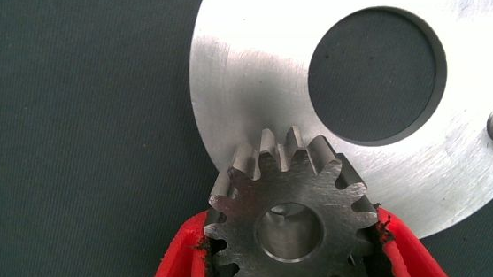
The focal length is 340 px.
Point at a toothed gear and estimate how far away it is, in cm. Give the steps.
Location: (285, 200)
Edge pixels: (219, 177), (351, 255)
Span in the image = sqrt((351 - 219)**2 + (255 - 177)**2) = 153 px
Actual span ~ 3.7 cm
Depth = focal length * actual span / span in the image = 340 * 3.7 / 153 = 8.2 cm
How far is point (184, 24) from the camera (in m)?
0.125
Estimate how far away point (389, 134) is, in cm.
13.5
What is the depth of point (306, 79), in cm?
12.6
